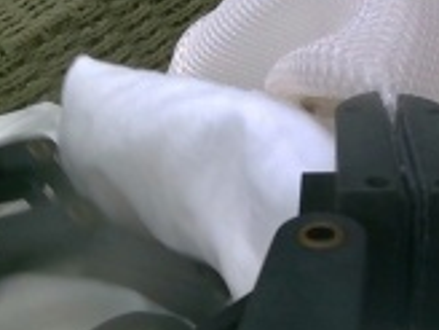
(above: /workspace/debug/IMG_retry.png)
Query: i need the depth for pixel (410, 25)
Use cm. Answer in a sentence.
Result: The distance from the camera to pixel (410, 25) is 14.8 centimeters.
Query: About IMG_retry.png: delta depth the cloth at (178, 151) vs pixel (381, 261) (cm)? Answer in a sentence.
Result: How much farther the cloth at (178, 151) is than pixel (381, 261) from the camera: 6.4 centimeters.
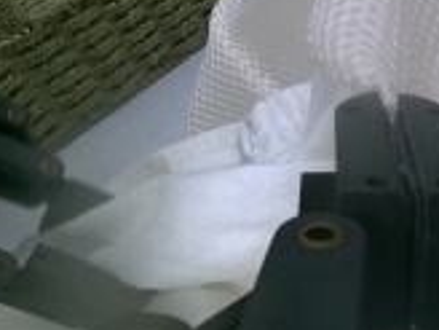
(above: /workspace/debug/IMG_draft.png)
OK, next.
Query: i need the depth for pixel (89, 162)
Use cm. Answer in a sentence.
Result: The distance from the camera to pixel (89, 162) is 33.3 centimeters.
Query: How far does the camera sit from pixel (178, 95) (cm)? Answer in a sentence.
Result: The distance between the lens and pixel (178, 95) is 34.3 centimeters.
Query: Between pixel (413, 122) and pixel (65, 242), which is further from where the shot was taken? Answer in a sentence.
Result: From the camera's viewpoint, the farther of pixel (65, 242) and pixel (413, 122) is pixel (65, 242).
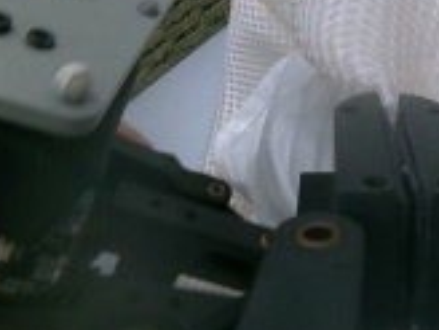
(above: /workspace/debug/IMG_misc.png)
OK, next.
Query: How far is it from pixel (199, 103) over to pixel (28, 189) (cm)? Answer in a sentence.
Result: The 3D distance between pixel (199, 103) and pixel (28, 189) comes to 22.3 centimeters.
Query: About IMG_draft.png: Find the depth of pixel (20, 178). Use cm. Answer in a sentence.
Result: The photo places pixel (20, 178) at a depth of 21.1 centimeters.
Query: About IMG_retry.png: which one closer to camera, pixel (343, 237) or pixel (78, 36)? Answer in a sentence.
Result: Looking at pixel (343, 237) and pixel (78, 36), what sits nearer the lens is pixel (343, 237).
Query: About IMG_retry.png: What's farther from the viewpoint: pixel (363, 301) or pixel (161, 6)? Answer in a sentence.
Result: Of the two, pixel (363, 301) and pixel (161, 6), the farther is pixel (161, 6).
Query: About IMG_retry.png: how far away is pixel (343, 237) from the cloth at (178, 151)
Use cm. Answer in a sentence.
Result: Between the cloth at (178, 151) and pixel (343, 237), the distance is 7.8 centimeters.
